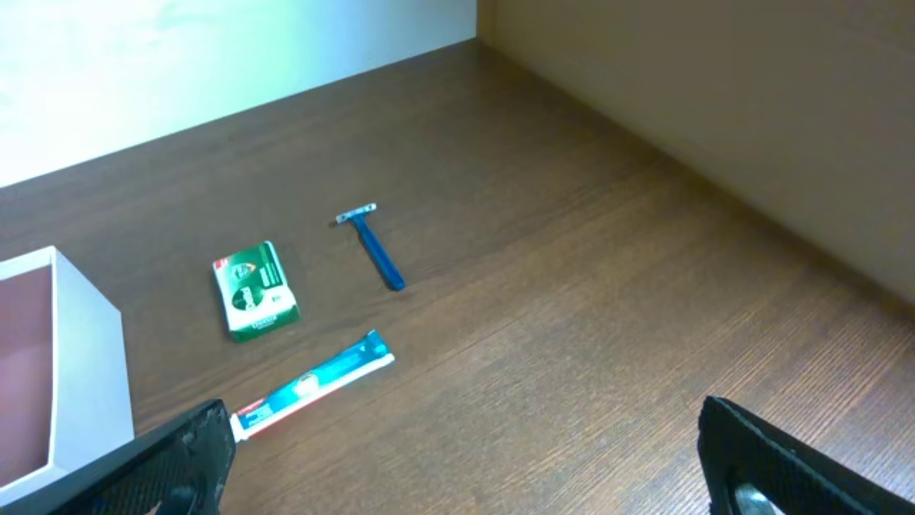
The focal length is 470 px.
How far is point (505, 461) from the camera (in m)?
0.336
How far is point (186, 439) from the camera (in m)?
0.080
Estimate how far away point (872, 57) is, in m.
0.388
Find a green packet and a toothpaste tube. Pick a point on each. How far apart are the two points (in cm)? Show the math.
Green packet: pixel (259, 299), depth ≈ 40.3 cm
Toothpaste tube: pixel (366, 356), depth ≈ 38.4 cm
Difference across the image ≈ 10.7 cm
Depth difference = 40.3 − 38.4 = 1.9 cm
Distance = √(difference across the image² + depth difference²) = √(10.7² + 1.9²) = 10.9 cm
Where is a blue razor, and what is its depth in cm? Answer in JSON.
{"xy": [353, 215], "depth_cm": 49.9}
